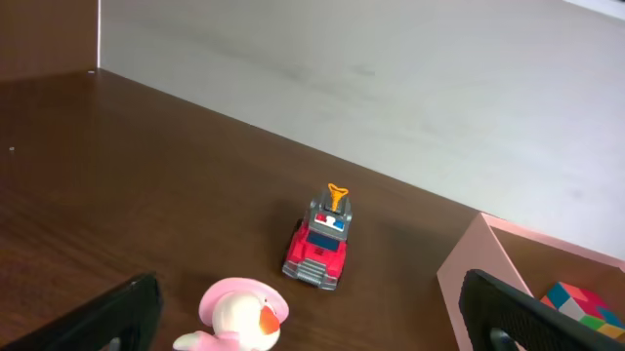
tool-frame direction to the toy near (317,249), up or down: Down.
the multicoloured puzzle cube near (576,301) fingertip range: 41.4 centimeters.
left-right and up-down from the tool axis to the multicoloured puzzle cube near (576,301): 30.1 centimeters to the right and 21.4 centimeters down.
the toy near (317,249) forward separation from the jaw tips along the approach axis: 17.8 centimeters.
